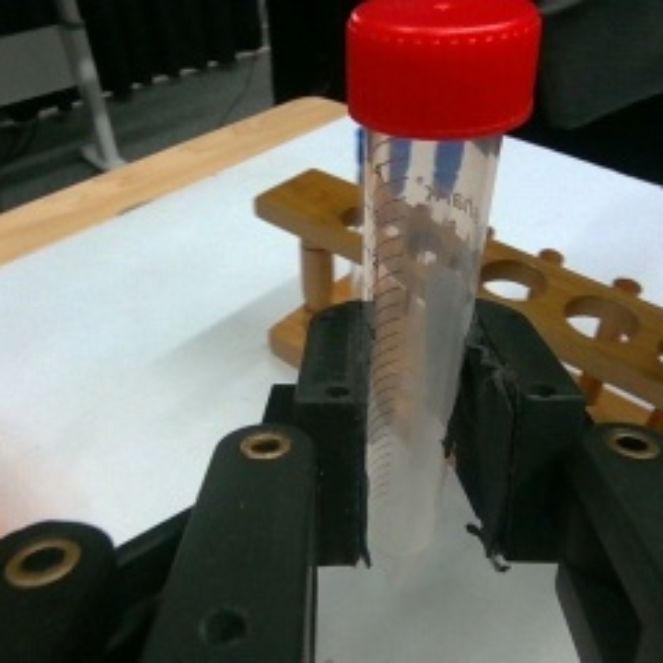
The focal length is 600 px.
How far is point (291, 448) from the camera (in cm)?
7.0
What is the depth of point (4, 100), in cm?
151.4
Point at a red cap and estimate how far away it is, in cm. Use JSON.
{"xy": [443, 53], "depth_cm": 5.6}
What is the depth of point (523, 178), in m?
0.431
